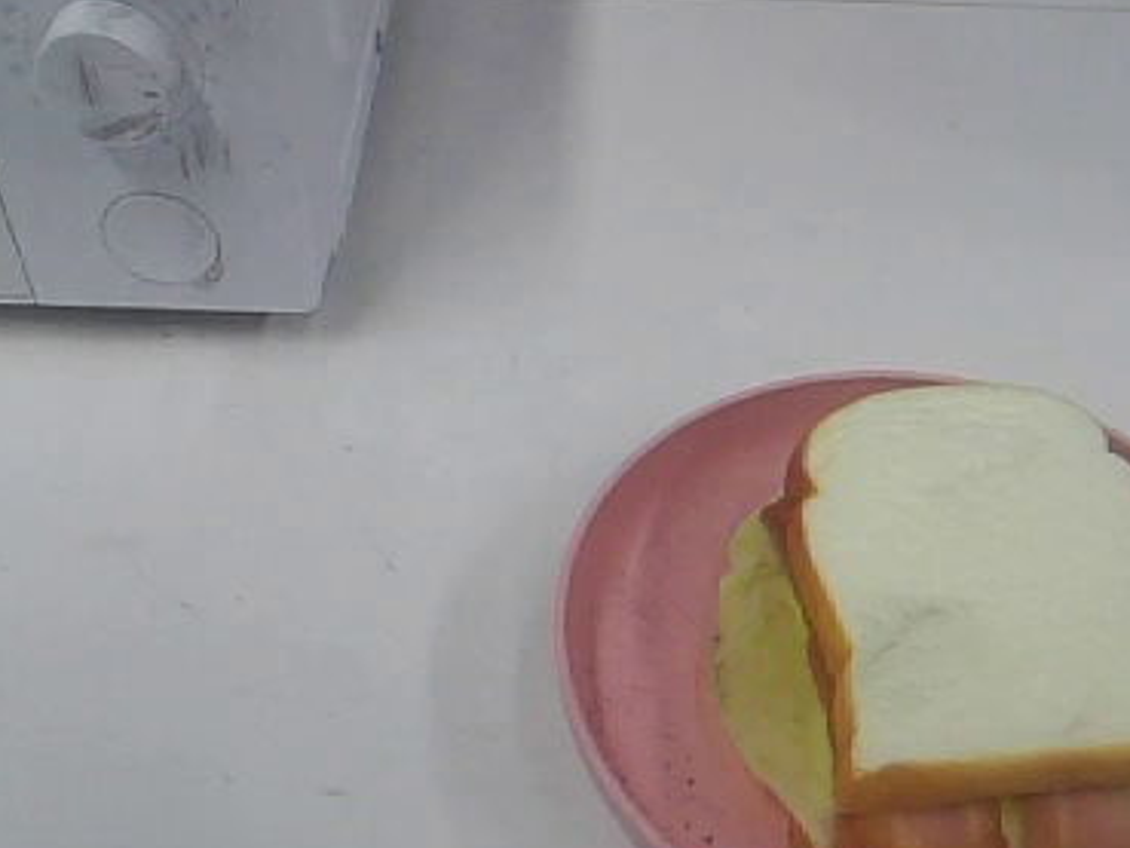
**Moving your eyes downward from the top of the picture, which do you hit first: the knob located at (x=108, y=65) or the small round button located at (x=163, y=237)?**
The knob.

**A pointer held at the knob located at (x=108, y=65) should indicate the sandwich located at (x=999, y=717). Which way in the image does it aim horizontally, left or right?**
Right.

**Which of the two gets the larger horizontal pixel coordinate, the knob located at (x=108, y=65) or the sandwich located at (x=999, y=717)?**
The sandwich.

